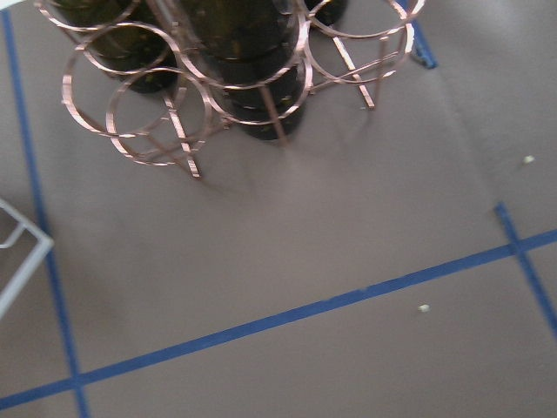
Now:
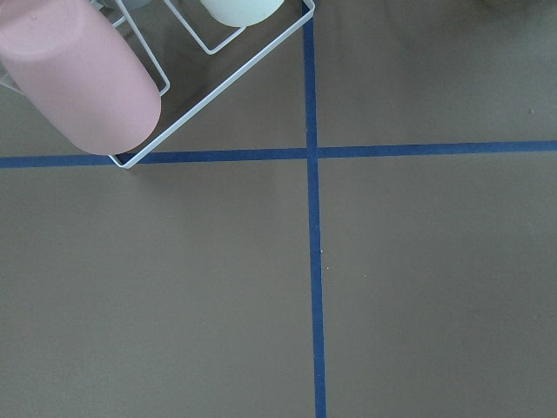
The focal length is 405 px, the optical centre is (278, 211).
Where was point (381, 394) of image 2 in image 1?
out of view
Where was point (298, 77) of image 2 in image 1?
[46, 308]
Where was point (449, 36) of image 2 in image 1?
[182, 226]
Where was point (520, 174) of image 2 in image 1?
[288, 349]
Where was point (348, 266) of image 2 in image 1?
out of view
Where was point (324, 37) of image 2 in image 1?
[65, 261]
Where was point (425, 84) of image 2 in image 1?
[168, 281]
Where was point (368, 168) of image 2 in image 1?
[128, 384]
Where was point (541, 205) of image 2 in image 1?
[321, 378]
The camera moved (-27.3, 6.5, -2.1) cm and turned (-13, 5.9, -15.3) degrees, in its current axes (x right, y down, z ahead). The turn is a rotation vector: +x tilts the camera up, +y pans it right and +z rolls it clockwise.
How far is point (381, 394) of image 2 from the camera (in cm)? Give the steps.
Same point in image 1: out of view, so can't triangulate
Depth ≈ 37.6 cm
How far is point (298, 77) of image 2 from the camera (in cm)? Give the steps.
Same point in image 1: (46, 308)
Lens distortion: small
Corrected for the turn = (46, 308) rotated by (13, -5.9, 15.3) degrees = (-16, 145)
Parallax in x = -16 − 298 = -314 px
Pixels from centre = -16 − 278 = -294 px
Depth = (focal length × move right − pixels from centre × move ahead) / parallax = (405 × (-27.3) − (-294) × (-2.1)) / (-314) = (-11056.5 − 617.4) / (-314) = -11673.9 / (-314) = 37.2 cm
